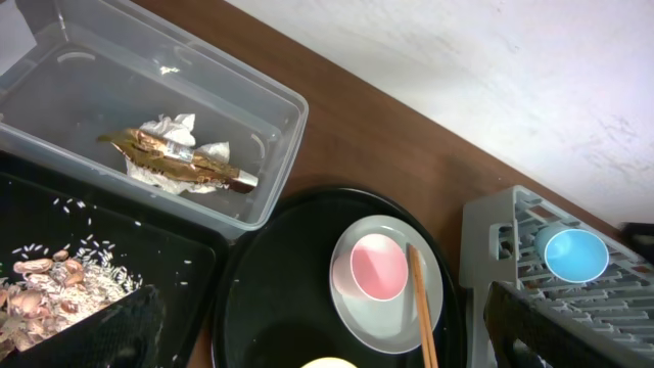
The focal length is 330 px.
Query: From where this photo was taken, how far away is point 48,202? Answer in cm.
Result: 34.3
Query: the depth at point 318,188? Answer in cm.
Result: 48.3
Query: What's the range from the camera to point 262,257? Answer in cm.
Result: 42.5
Query: which one closer to camera, point 297,194 or point 240,38?
Result: point 297,194
Query: Compute the norm of the vector from point 262,257 to point 134,221. Answer in cm.
Result: 15.3
Query: Point 356,213 nearer to the lens than point 134,221? Yes or no?
Result: No.
